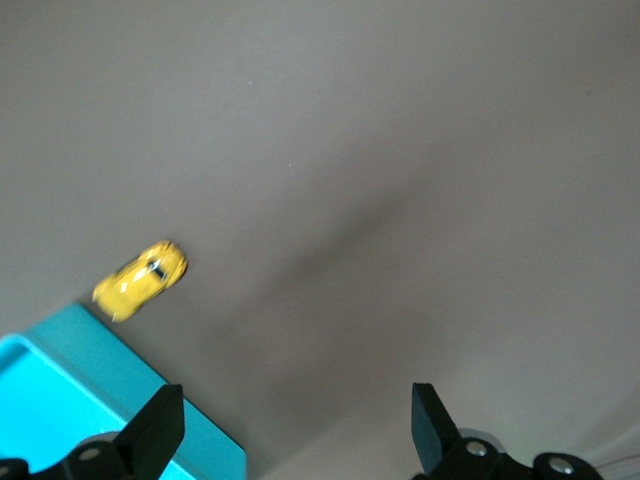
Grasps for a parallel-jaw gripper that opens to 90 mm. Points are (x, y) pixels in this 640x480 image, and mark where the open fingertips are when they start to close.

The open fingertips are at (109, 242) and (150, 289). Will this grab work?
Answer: No

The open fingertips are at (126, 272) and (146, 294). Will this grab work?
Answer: No

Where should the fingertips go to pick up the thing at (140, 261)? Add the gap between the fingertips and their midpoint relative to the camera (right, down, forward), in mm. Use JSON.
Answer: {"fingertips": [[120, 257], [161, 303]], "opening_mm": 69, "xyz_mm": [-207, 42, 440]}

